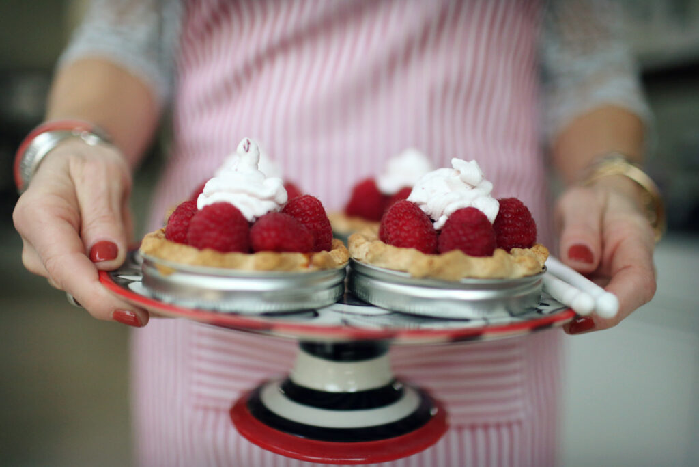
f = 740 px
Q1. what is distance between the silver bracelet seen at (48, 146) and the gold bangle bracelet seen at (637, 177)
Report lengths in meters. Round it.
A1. Approximately 0.36 m

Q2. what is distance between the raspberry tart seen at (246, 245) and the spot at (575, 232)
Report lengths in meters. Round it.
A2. Approximately 0.18 m

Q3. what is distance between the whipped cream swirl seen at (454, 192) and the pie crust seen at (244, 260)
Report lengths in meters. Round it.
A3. Approximately 0.11 m

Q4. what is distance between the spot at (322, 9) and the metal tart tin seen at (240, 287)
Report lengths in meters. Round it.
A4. Approximately 0.27 m

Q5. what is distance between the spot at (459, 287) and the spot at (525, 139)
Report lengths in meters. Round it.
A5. Approximately 0.28 m

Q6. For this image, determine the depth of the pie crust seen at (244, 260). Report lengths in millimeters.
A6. Approximately 333 mm

